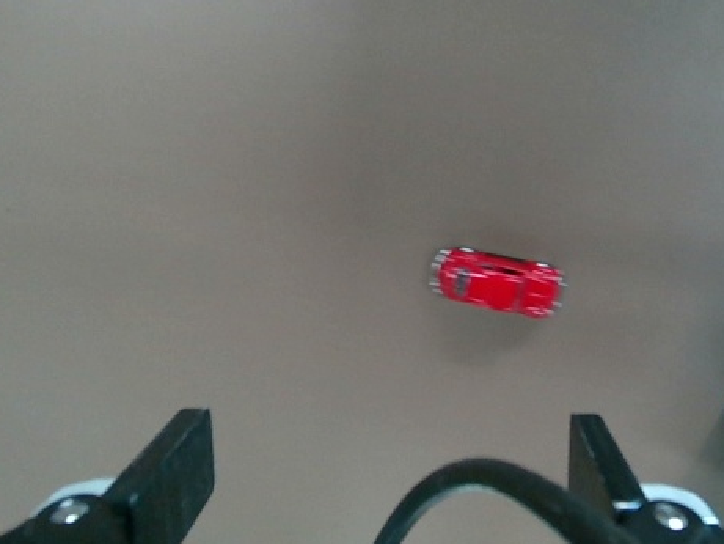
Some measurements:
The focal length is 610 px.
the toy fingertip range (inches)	12
